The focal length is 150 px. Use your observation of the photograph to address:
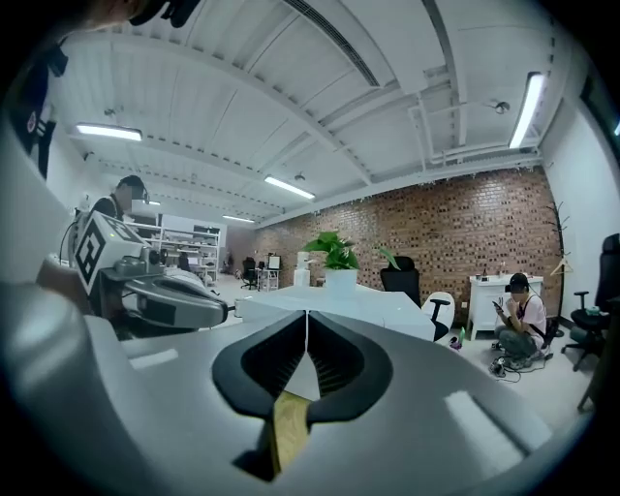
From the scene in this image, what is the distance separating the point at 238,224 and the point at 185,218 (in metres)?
2.06

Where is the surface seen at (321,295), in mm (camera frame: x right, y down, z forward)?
(37, 161, 442)

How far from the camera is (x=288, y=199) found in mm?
4358

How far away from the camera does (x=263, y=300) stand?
1.173 feet

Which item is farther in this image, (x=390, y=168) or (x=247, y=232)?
(x=247, y=232)

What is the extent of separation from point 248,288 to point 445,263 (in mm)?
5482

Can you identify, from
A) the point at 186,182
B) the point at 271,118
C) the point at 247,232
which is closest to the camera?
the point at 271,118

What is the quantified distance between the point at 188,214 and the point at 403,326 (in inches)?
245.85

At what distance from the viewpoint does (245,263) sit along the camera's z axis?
17.187 feet

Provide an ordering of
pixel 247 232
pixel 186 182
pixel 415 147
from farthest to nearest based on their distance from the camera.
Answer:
pixel 247 232 > pixel 186 182 > pixel 415 147

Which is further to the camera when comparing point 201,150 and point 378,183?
point 378,183

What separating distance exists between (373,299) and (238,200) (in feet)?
15.37

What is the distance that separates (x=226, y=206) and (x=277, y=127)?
13.240 ft

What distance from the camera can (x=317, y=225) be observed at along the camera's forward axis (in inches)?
153.01

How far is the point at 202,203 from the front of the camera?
14.801ft

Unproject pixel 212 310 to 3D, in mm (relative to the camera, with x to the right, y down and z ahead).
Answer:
(-95, 65, 121)

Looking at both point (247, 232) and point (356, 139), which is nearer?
point (356, 139)

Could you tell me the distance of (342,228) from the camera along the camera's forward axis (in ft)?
10.86

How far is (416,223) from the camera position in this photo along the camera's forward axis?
7.294ft

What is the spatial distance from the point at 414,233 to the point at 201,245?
608.8 cm

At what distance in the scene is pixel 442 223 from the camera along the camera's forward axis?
1.91 metres

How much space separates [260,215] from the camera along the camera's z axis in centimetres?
543.4

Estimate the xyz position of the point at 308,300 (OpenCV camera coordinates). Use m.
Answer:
(-0.002, 0.152, 0.382)
